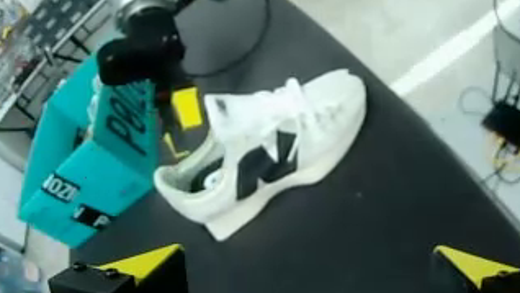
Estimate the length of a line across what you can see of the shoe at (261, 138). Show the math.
Actual size ≈ 28.2 cm
Endpoints: (165, 199), (359, 78)
Apparent size = √((359 - 165)² + (199 - 78)²) = 229 px
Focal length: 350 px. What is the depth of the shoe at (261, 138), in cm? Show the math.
Distance from the camera = focal length · actual size / apparent size = 350 · 28.2 / 229 = 43.1 cm
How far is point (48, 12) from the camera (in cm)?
221.2
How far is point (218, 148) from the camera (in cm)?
43.3
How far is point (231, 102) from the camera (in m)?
0.383
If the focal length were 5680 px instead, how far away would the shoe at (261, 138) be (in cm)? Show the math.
Distance from the camera = focal length · actual size / apparent size = 5680 · 28.2 / 229 = 699.5 cm
